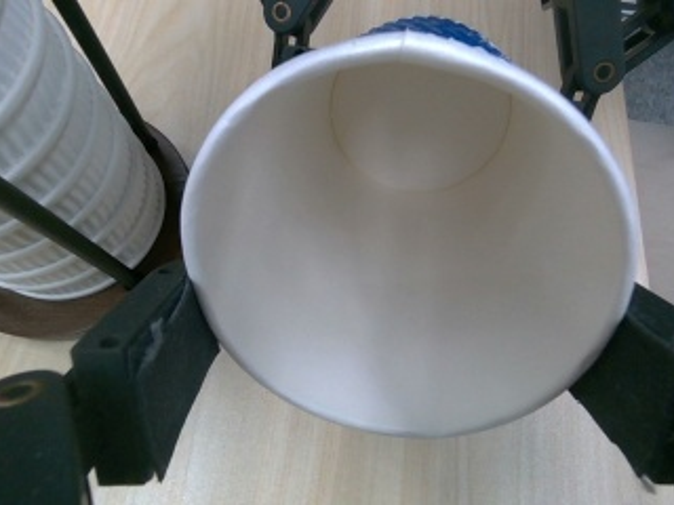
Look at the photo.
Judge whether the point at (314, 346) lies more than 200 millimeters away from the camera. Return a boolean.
False
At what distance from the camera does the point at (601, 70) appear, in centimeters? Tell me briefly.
From the viewpoint of this photo, the point at (601, 70) is 11.8 centimeters away.
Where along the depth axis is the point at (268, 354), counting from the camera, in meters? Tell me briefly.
The range from the camera to the point at (268, 354) is 0.093 meters.
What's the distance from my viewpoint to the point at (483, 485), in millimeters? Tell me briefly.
From the viewpoint of this photo, the point at (483, 485) is 175 millimeters away.
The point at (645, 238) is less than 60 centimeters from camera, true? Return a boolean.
True
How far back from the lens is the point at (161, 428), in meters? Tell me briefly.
The distance between the lens and the point at (161, 428) is 0.071 meters.
